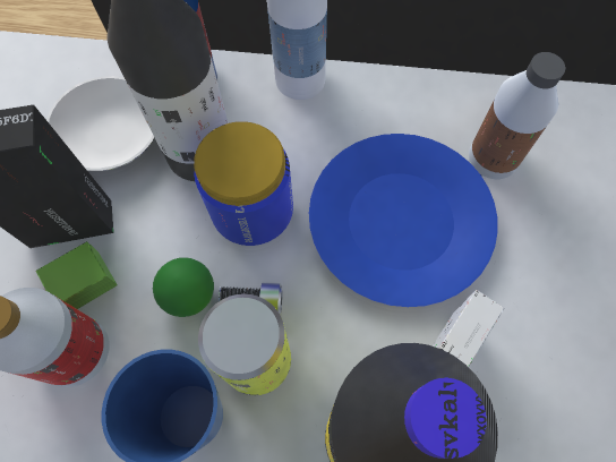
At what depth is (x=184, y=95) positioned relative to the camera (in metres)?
0.47

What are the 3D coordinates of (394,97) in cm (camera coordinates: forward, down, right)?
(64.1, -15.9, 10.4)

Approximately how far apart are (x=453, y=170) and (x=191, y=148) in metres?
0.28

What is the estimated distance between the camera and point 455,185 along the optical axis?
58.4 cm

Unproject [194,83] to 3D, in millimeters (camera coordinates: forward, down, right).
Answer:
(461, -125, -95)

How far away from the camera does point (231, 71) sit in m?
0.66

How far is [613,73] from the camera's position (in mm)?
1052

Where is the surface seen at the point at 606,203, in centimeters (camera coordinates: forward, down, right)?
(58.5, -3.1, 33.2)

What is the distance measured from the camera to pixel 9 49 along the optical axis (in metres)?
0.67

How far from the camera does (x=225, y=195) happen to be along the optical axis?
473mm

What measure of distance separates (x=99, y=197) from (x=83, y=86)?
5.91 inches

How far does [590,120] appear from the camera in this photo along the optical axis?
626mm

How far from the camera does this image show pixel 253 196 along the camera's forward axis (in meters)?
0.47

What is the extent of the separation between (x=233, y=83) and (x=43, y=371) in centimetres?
37.6

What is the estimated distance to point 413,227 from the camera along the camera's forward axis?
0.57 meters

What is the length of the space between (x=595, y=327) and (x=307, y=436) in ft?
1.00
